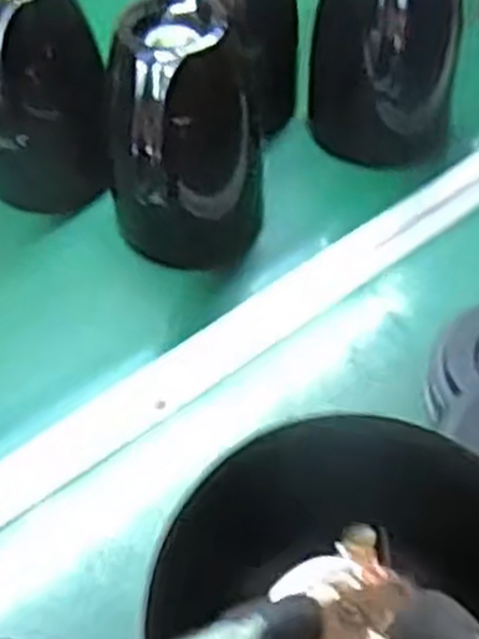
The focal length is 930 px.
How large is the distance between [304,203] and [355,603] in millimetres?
569

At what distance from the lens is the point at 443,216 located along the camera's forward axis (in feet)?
2.665

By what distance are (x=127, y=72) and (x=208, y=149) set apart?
0.312 ft

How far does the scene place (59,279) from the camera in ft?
2.633

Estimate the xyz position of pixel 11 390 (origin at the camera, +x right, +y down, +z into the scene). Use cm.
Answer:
(-18.1, 5.7, 73.2)

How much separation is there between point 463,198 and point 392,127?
0.286 ft

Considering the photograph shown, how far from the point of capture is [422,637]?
0.896ft

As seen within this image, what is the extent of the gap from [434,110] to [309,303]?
21.4cm

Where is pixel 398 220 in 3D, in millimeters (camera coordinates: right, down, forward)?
(138, -86, 817)

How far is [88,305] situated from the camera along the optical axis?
78.6 cm

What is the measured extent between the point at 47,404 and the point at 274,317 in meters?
0.195

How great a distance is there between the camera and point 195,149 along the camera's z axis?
71.8 centimetres

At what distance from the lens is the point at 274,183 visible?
0.854 m

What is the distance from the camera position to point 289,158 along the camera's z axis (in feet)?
2.869

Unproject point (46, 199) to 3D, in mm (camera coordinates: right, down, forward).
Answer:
(-174, -108, 833)

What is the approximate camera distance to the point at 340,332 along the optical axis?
745 millimetres

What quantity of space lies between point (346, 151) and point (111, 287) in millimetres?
260

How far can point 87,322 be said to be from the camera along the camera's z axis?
77.4 centimetres
